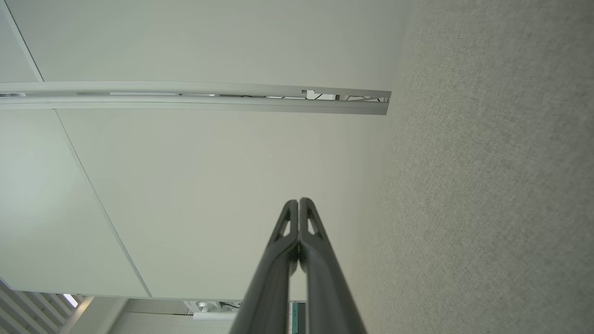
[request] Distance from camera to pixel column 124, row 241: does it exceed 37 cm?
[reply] Yes.
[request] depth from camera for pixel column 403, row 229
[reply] ~29.1 cm.
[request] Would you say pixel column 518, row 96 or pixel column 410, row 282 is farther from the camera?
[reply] Pixel column 410, row 282.
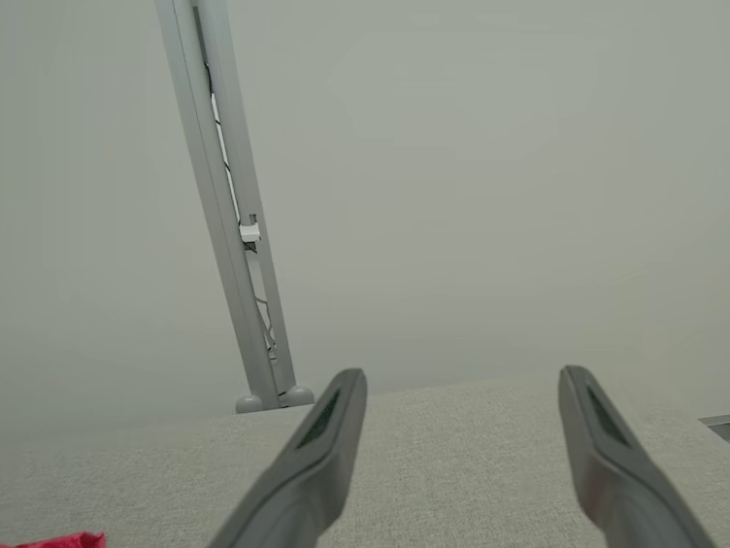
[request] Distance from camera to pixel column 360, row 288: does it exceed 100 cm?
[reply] No.
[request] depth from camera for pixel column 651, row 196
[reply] ~66.9 cm.
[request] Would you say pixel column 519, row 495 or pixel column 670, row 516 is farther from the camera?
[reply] Pixel column 519, row 495.
